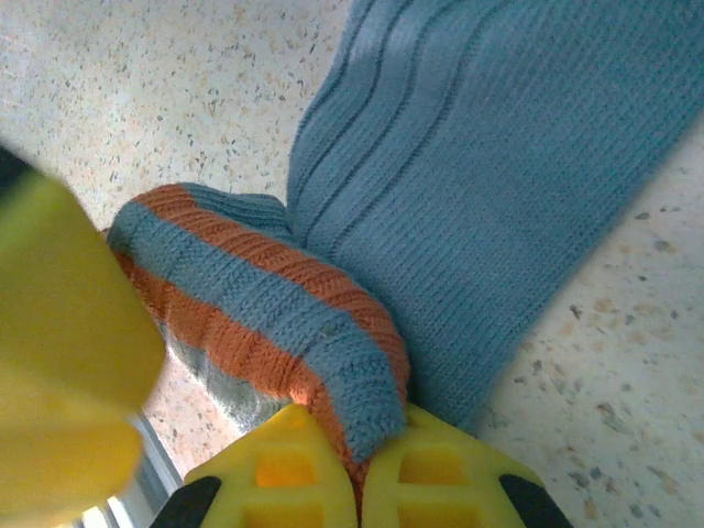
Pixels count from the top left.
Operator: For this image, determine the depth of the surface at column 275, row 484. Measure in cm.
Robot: The surface at column 275, row 484 sits about 7.0 centimeters away.
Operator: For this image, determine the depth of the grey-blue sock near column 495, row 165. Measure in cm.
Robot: The grey-blue sock near column 495, row 165 sits about 9.6 centimeters away.
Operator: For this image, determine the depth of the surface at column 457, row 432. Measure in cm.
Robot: The surface at column 457, row 432 sits about 7.6 centimeters away.
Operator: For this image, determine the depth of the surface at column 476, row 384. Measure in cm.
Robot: The surface at column 476, row 384 sits about 9.8 centimeters away.
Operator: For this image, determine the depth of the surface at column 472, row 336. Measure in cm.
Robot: The surface at column 472, row 336 sits about 9.7 centimeters away.
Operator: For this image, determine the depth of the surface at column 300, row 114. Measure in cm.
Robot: The surface at column 300, row 114 sits about 13.9 centimeters away.
